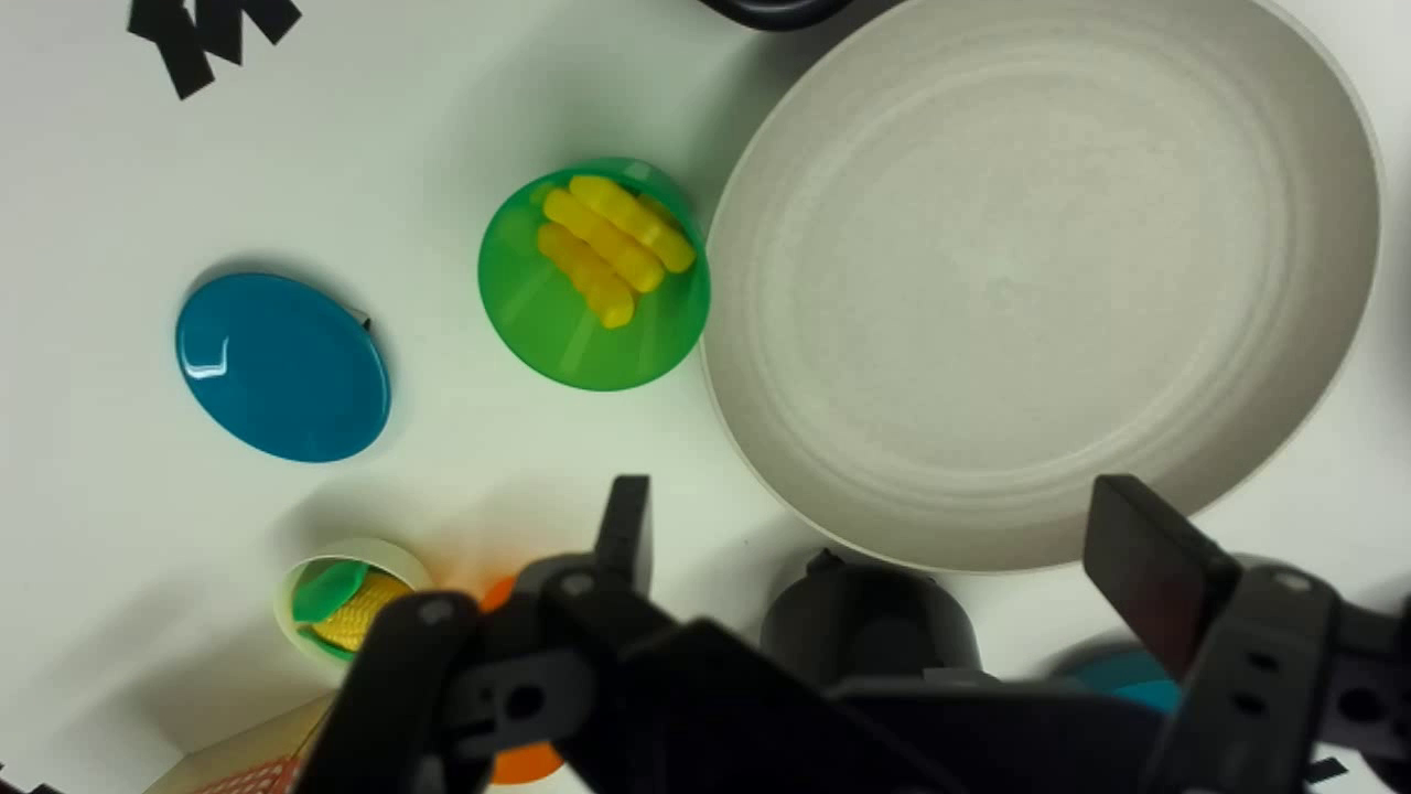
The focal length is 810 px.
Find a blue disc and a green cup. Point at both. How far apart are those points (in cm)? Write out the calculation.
Blue disc: pixel (277, 351), depth: about 37.0 cm
Green cup: pixel (600, 360), depth: about 29.5 cm
Offset in the image plane: about 15.8 cm
Depth offset = 37.0 - 29.5 = 7.5 cm
Total distance = sqrt(offset in the image plane^2 + depth offset^2) = sqrt(15.8^2 + 7.5^2) = 17.5 cm
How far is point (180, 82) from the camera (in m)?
0.320
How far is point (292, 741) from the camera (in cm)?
45.1
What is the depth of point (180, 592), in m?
0.457
